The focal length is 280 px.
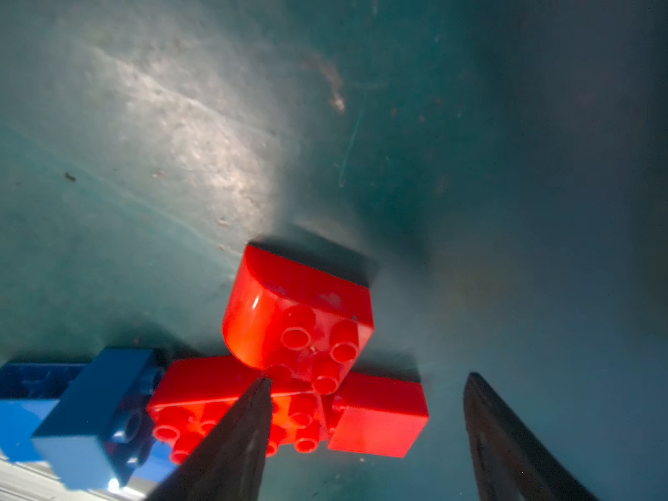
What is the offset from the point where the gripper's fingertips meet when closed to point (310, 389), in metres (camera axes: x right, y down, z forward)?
(-0.018, 0.001, 0.012)

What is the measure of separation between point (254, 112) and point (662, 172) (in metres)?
0.139

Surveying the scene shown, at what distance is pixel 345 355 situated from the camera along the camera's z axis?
0.322 ft

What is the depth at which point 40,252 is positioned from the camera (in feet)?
0.337

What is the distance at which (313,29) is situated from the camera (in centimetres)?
7.1

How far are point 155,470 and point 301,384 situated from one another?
0.292 feet

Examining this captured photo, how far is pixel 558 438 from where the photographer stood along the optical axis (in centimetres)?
16.7

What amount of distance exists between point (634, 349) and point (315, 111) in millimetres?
186

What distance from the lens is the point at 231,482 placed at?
77mm

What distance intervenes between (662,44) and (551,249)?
6.4cm

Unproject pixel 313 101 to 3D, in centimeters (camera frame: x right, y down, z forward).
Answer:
(-0.6, -3.9, 7.9)

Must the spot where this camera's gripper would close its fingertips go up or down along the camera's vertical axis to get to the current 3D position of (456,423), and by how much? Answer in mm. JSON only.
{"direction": "down", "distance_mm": 43}

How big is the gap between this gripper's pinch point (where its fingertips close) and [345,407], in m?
0.028

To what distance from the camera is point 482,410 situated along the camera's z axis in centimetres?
8.0

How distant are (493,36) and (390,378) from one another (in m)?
0.130

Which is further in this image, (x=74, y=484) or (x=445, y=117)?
(x=74, y=484)

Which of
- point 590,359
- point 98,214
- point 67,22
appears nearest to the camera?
point 67,22

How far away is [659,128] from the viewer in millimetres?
81

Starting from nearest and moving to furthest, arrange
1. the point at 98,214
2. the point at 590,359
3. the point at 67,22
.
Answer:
the point at 67,22, the point at 98,214, the point at 590,359

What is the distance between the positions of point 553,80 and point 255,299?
0.109m

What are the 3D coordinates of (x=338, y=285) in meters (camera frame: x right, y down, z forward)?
(0.002, 0.012, 0.103)

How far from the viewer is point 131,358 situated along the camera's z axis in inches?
4.64

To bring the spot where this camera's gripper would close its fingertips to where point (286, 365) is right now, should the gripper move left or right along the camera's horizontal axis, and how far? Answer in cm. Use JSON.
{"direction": "left", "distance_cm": 2.5}

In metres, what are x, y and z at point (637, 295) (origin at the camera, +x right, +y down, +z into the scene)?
(0.136, 0.019, 0.114)

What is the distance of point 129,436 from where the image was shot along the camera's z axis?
105 millimetres

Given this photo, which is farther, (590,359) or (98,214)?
(590,359)
